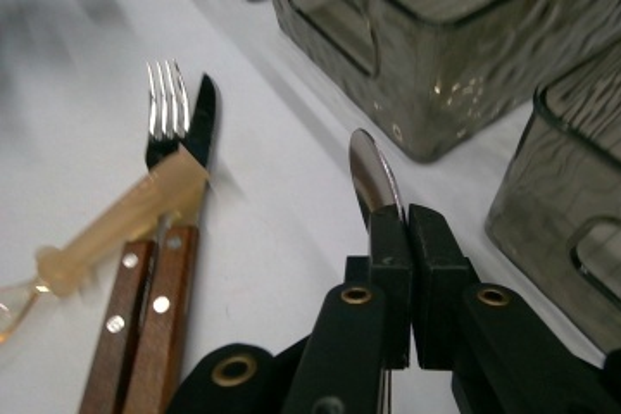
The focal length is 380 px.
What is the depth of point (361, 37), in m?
0.164
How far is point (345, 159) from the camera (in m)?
0.191
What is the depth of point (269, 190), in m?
0.185
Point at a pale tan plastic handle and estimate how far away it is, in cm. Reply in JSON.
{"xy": [159, 194], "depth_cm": 16.6}
